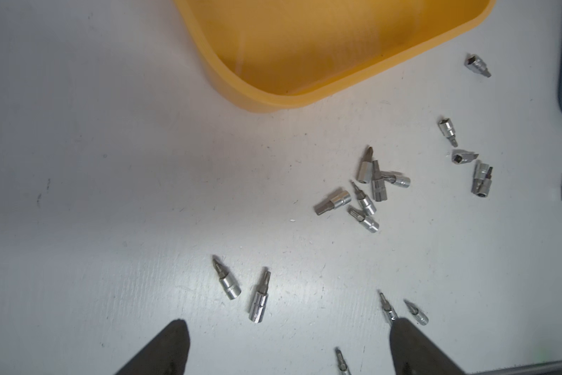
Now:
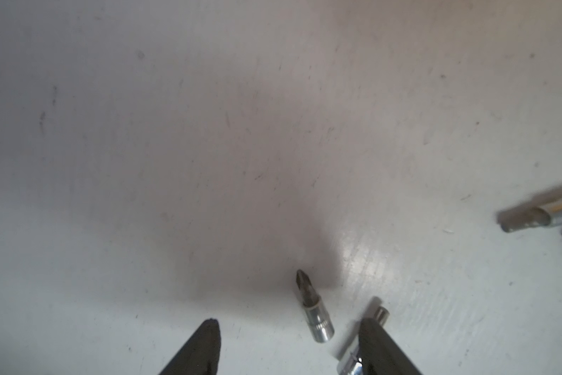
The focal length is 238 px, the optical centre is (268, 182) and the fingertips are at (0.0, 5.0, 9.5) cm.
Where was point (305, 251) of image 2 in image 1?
[217, 247]
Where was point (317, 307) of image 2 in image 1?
[227, 278]
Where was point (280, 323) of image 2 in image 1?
[208, 296]
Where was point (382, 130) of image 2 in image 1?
[245, 175]
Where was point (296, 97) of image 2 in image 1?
[196, 166]
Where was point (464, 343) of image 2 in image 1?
[320, 283]
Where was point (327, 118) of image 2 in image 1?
[214, 173]
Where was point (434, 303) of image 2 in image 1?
[296, 262]
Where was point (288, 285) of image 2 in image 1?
[210, 271]
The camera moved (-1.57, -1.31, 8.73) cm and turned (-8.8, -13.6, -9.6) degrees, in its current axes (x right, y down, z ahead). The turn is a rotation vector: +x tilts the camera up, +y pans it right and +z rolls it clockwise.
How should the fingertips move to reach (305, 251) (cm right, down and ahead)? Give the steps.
Match in image 1: (217, 247)
Lens distortion: small
With the camera's turn undone = (217, 247) rotated by (8.8, 13.6, 9.6) degrees = (268, 204)
Disparity in y = 204 - 251 = -47 px
Pixels from centre = 204 - 182 = 22 px
Depth = (focal length × move down - pixels from centre × move ahead) / disparity = (238 × (-1.31) - 22 × 8.73) / (-47) = (-311.78 - 192.06) / (-47) = -503.84 / (-47) = 10.7 cm
Right of the camera ≈ 1.7 cm
Down from the camera ≈ 2.9 cm
Offset = (right, down, depth) - fingertips = (1.7, 2.9, 10.7) - (0.0, 5.0, 9.5) = (1.7, -2.1, 1.2) cm
Between the fingers? no
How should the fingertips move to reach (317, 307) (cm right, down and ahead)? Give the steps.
Match in image 1: (227, 278)
Lens distortion: small
With the camera's turn undone = (227, 278) rotated by (8.8, 13.6, 9.6) degrees = (273, 233)
Disparity in y = 233 - 307 = -74 px
Pixels from centre = 233 - 182 = 51 px
Depth = (focal length × move down - pixels from centre × move ahead) / disparity = (238 × (-1.31) - 51 × 8.73) / (-74) = (-311.78 - 445.23) / (-74) = -757.01 / (-74) = 10.2 cm
Right of the camera ≈ 2.1 cm
Down from the camera ≈ 5.0 cm
Offset = (right, down, depth) - fingertips = (2.1, 5.0, 10.2) - (0.0, 5.0, 9.5) = (2.1, 0.0, 0.7) cm
Between the fingers? maybe
